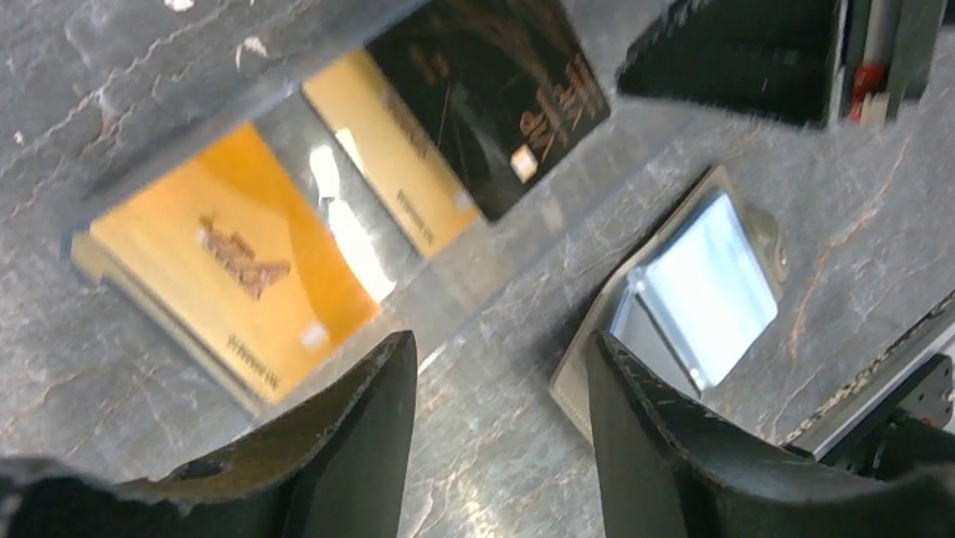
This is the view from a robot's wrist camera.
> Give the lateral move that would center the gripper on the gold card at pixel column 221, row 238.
9.4 cm left
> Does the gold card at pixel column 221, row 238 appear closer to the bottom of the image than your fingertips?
no
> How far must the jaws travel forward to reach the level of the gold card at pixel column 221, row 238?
6.2 cm
